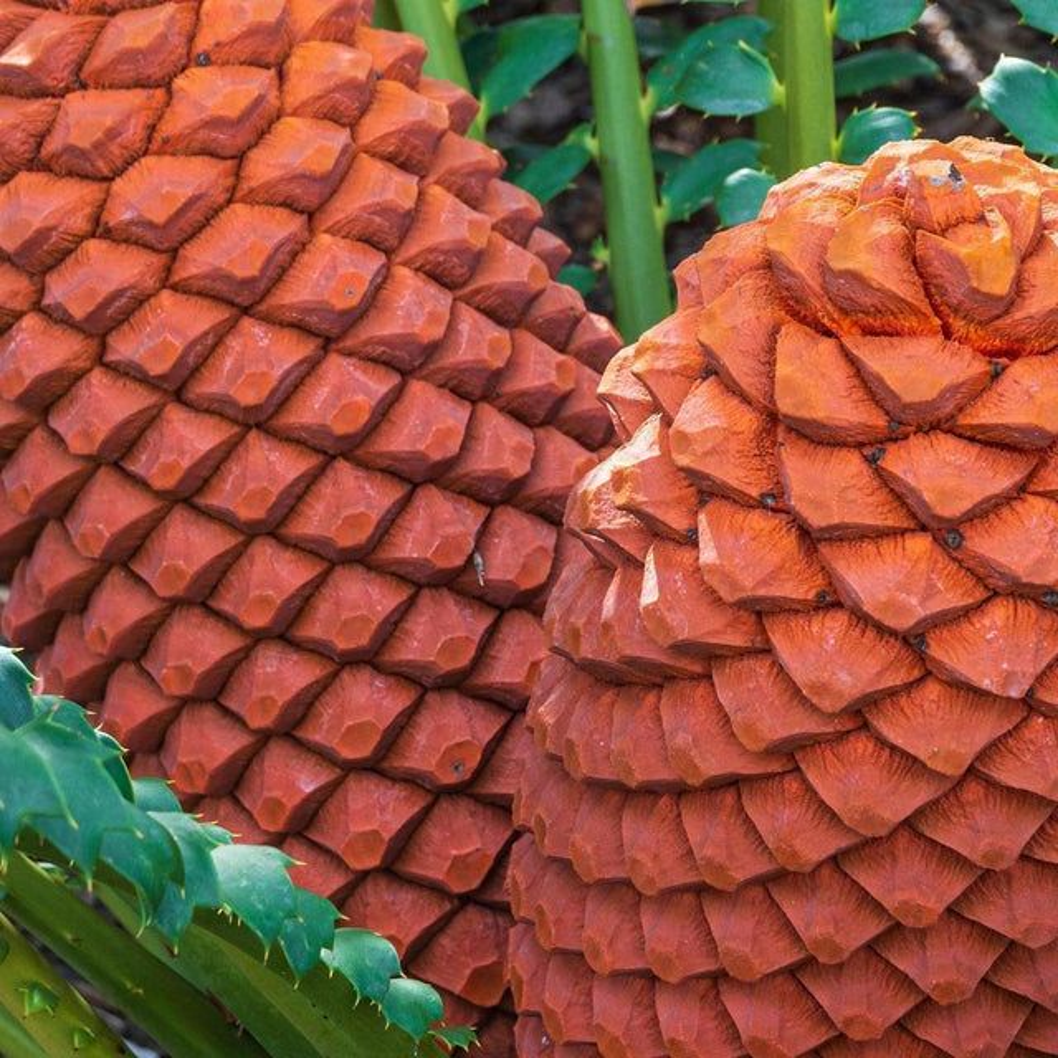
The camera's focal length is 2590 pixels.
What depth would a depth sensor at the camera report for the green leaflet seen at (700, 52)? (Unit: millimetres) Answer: The green leaflet seen at (700, 52) appears at a camera distance of 871 millimeters.
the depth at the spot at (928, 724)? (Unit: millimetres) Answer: The camera is separated from the spot at (928, 724) by 625 millimeters.
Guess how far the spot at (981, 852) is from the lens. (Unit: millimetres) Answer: The spot at (981, 852) lies at roughly 628 millimeters from the camera.
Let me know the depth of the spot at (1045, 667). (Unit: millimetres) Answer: The distance between the lens and the spot at (1045, 667) is 620 millimeters.
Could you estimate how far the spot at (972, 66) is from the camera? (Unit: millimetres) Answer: Measured from the camera, the spot at (972, 66) is 920 millimeters away.
